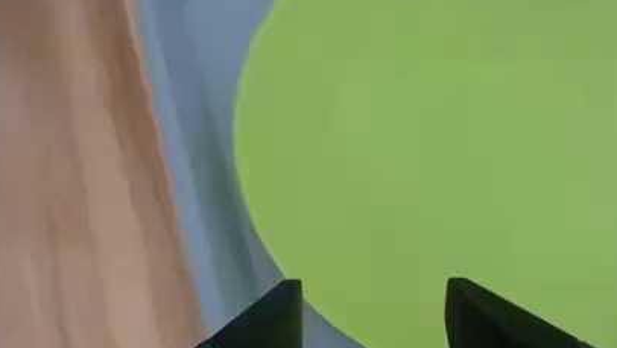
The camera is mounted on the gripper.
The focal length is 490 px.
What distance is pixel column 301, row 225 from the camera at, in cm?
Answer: 21.5
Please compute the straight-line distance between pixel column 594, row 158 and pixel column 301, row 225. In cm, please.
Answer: 12.9
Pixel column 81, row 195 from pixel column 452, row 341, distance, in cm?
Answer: 23.3
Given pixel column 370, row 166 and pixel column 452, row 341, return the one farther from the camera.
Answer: pixel column 370, row 166
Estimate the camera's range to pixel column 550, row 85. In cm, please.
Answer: 22.4
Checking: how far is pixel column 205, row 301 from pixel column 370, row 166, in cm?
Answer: 9.5
